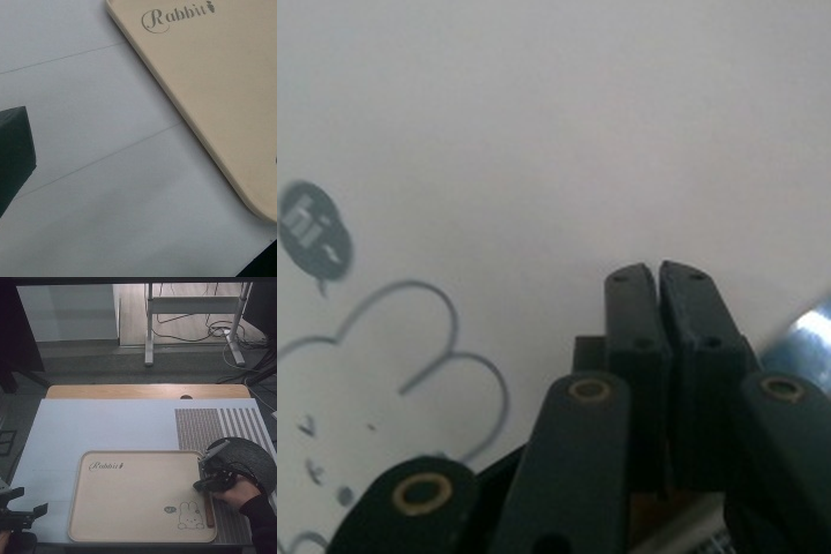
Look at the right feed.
point (708, 483) distance from viewpoint	76 millimetres.
point (683, 347) to point (290, 431) dist	111 millimetres.
depth at point (290, 431)	140 millimetres.
point (722, 526) z distance from camera	88 millimetres.
